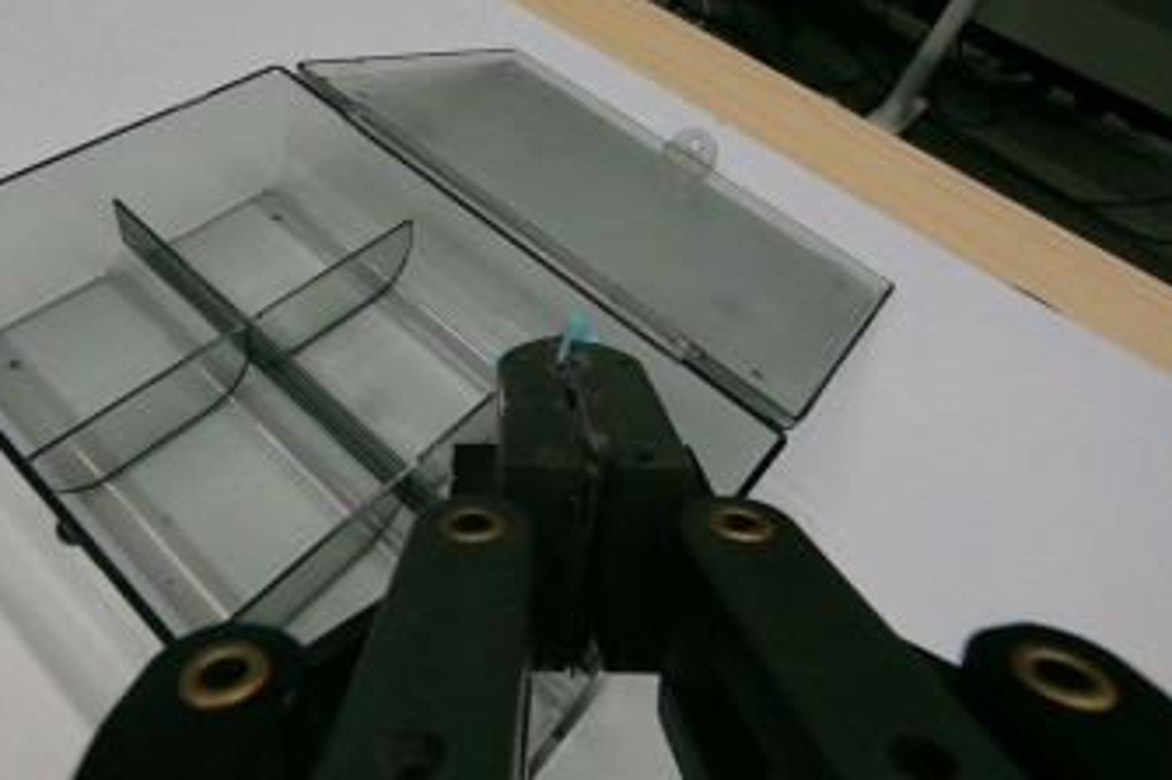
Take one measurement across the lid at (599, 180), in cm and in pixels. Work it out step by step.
Physical size ≈ 20.1 cm
Endpoints: (428, 57), (842, 356)
Size in pixels = sqrt((842 - 428)^2 + (356 - 57)^2) = 511 px
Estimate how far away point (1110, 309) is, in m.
0.324
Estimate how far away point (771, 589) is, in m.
0.063
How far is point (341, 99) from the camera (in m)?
0.226
